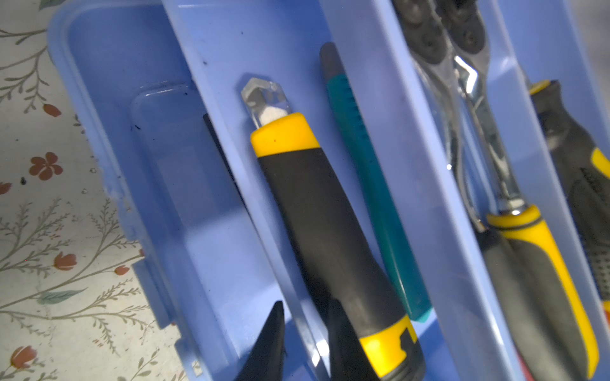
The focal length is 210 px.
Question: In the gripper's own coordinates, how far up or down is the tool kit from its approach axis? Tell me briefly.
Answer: Approximately 4.6cm up.

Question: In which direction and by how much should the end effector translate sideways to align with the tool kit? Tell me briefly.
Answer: Looks like 2.9cm to the right.

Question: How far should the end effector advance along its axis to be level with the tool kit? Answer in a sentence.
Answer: That'd be 5.1cm.

